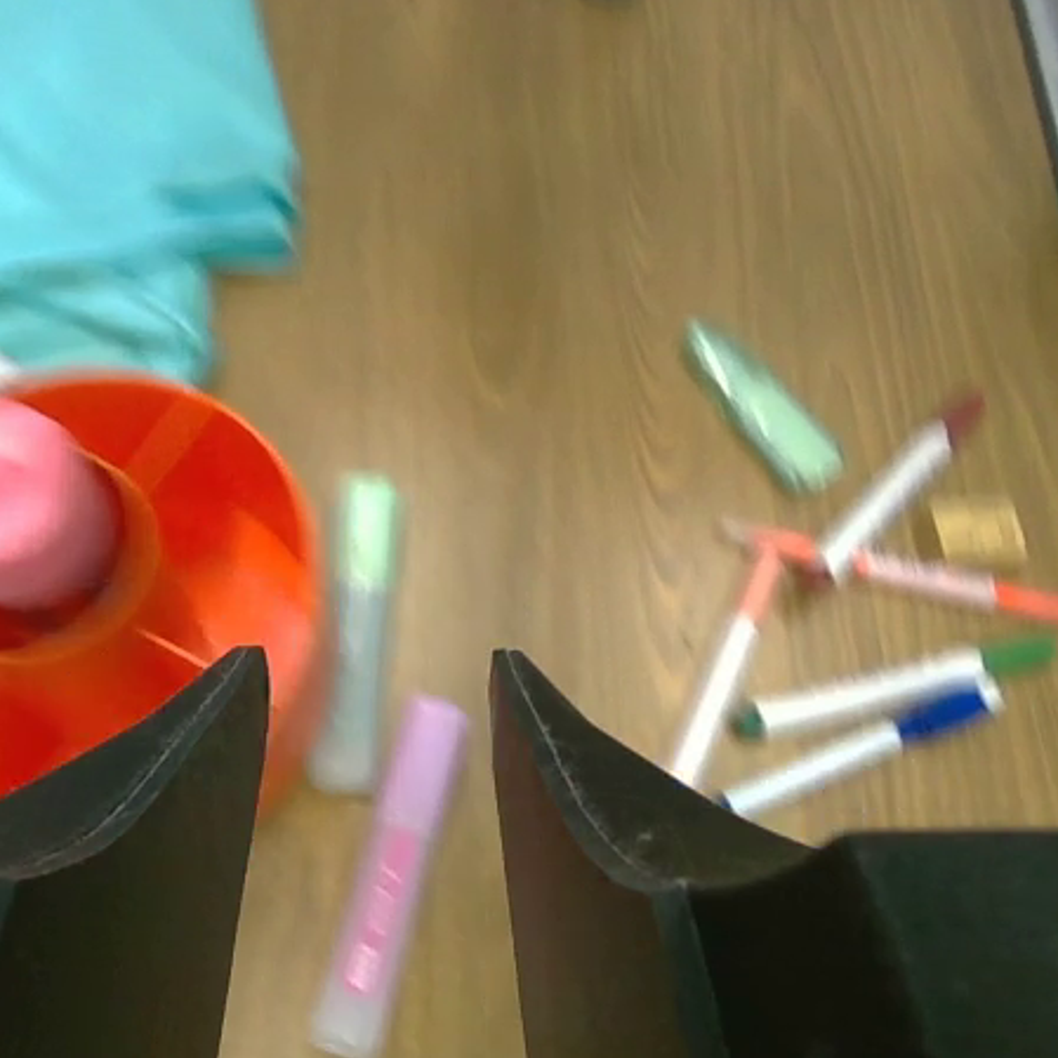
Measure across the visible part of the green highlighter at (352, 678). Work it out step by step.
Physical size ≈ 12.1 cm
Edge pixels: (341, 793), (372, 472)
Size in the image = √((372 - 341)² + (793 - 472)²) = 322 px
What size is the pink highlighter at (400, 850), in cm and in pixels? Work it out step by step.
Physical size ≈ 12.0 cm
Edge pixels: (341, 1055), (445, 700)
Size in the image = √((445 - 341)² + (1055 - 700)²) = 370 px
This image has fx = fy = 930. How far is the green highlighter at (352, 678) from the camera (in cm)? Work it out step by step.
Depth = focal length × physical size / size in the image = 930 × 12.1 / 322 = 34.9 cm
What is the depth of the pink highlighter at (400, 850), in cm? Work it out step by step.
Depth = focal length × physical size / size in the image = 930 × 12.0 / 370 = 30.2 cm
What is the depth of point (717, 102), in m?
0.455
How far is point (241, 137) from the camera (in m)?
0.433
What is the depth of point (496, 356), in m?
0.400
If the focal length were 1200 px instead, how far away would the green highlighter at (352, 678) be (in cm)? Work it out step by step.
Depth = focal length × physical size / size in the image = 1200 × 12.1 / 322 = 45.1 cm
